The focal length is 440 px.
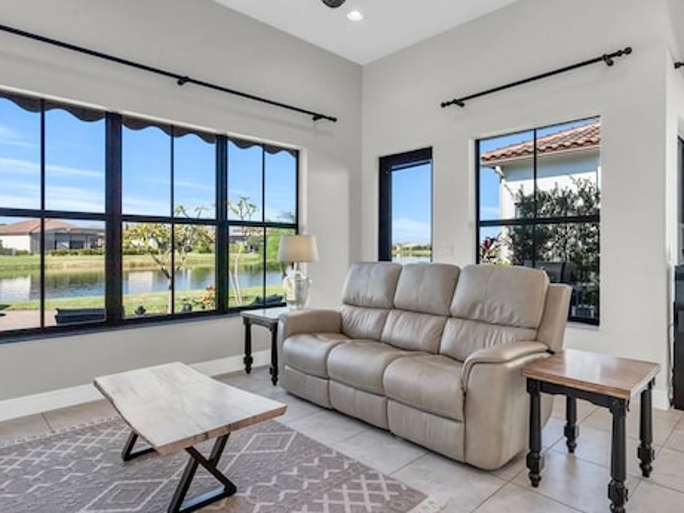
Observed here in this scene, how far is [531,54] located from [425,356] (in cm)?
292

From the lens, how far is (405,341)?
326 cm

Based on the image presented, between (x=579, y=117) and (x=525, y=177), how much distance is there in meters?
0.71

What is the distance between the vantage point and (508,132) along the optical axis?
4.08 meters

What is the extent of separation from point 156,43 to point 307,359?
299 cm

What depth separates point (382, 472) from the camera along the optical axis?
237cm

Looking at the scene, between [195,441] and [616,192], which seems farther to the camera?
[616,192]

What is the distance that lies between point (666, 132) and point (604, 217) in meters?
0.75

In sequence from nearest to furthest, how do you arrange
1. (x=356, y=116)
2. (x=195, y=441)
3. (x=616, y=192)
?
(x=195, y=441)
(x=616, y=192)
(x=356, y=116)

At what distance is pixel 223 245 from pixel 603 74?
374cm

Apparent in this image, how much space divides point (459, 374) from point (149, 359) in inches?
109

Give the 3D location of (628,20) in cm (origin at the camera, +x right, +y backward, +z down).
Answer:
(224, -317, -185)

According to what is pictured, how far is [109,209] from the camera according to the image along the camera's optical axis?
12.7 ft

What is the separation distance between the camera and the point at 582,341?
3.50 m

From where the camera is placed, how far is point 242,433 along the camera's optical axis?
2962mm

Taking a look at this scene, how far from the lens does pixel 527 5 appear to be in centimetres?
384

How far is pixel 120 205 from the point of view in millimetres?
3936

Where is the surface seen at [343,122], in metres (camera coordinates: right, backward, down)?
(0.04, -5.37, -1.64)

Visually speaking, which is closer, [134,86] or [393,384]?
[393,384]

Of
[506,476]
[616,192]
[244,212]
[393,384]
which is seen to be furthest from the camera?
[244,212]

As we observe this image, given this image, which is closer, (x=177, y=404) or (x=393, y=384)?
(x=177, y=404)

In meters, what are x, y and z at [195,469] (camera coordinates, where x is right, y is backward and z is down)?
(-0.66, -2.13, 0.98)

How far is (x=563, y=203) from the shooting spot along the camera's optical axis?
3.76 metres
